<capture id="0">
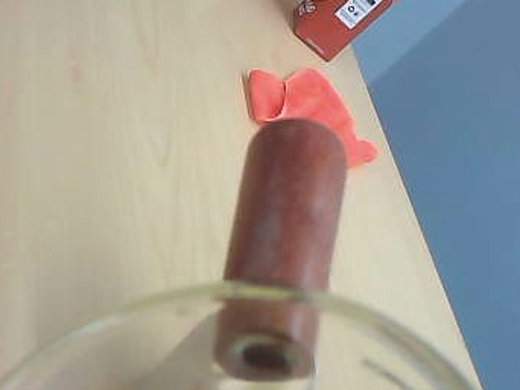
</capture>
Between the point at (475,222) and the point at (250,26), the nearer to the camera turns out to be the point at (250,26).
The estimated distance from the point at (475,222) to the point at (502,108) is 0.38 m.
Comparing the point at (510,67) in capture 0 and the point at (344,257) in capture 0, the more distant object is the point at (510,67) in capture 0.
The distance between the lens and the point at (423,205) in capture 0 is 2.20 m.
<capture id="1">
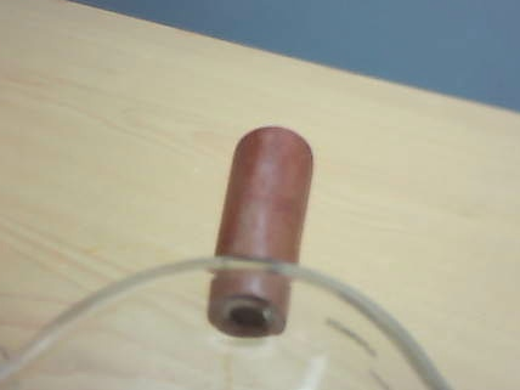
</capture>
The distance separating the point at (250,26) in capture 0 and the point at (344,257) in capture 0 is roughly 0.31 m.
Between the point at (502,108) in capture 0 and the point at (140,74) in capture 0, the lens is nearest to the point at (140,74) in capture 0.
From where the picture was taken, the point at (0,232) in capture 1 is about 0.33 m away.
